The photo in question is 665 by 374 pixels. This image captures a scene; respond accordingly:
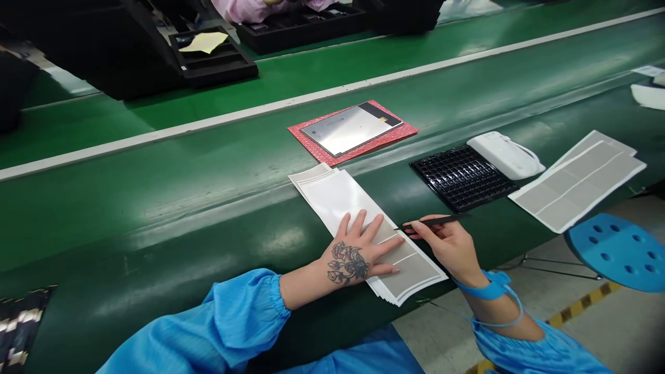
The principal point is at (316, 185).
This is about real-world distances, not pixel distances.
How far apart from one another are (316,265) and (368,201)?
6.79 inches

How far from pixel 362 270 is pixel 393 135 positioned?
15.43 inches

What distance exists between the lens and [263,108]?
0.457 m

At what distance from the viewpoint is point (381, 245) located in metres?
0.262

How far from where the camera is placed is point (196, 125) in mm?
434

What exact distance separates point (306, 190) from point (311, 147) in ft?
0.512

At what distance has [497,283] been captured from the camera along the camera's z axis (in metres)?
0.227

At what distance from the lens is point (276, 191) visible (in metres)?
0.342

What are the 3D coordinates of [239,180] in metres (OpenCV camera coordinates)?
(-0.173, -0.014, 0.363)

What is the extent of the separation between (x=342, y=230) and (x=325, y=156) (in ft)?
0.717

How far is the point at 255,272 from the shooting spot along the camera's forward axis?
0.805 feet

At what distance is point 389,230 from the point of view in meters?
0.304

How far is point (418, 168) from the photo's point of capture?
1.145 feet

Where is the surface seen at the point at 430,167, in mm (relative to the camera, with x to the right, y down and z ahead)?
(248, -52, 353)

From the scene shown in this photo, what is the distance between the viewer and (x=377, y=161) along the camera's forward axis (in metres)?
0.361

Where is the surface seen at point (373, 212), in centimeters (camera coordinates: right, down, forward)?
(10.9, 6.7, 31.0)

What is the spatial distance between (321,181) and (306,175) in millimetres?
36
